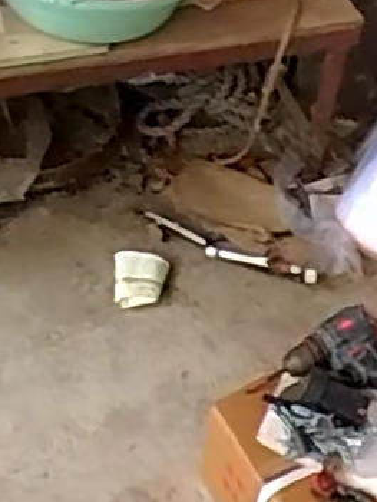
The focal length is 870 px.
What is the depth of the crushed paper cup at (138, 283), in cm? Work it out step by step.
Edge pixels: (134, 250), (134, 309)
Real size ≈ 10.0 cm
Size in the image = 309 - 250 = 59 px
Distance = focal length · real size / size in the image = 870 · 10.0 / 59 = 147.5 cm
